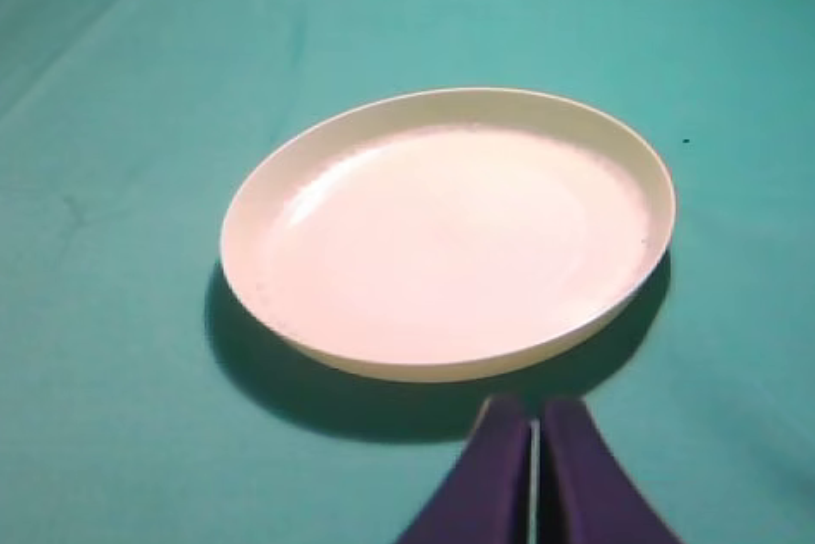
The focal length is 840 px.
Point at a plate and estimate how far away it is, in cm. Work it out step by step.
Pixel: (447, 228)
Opposite edges: (220, 234), (671, 234)
Span in pixels = 671 − 220 = 451 px
Real span ≈ 17.7 cm
Depth = focal length × real span / span in pixels = 840 × 17.7 / 451 = 33.0 cm
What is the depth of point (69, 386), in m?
0.302
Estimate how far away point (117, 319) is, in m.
0.329
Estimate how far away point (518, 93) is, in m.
0.418
